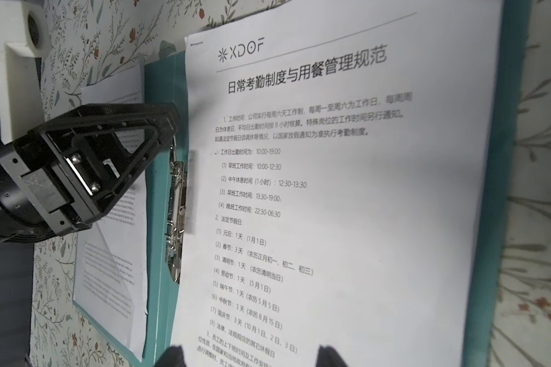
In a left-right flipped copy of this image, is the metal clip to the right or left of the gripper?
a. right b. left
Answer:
a. right
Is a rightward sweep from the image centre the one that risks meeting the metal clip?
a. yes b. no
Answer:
b. no
